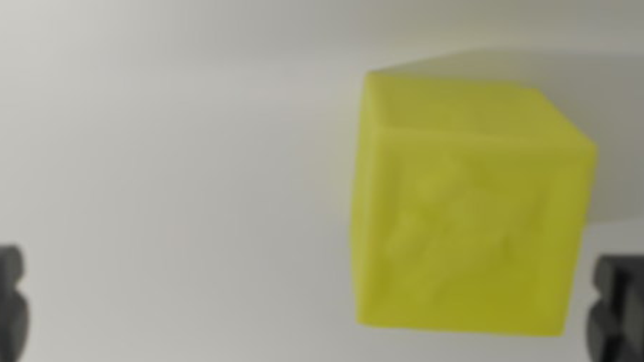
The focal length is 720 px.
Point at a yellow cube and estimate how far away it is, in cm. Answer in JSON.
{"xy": [472, 184], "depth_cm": 17.5}
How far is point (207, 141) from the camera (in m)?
0.229
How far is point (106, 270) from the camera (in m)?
0.243
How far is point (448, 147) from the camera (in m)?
0.172
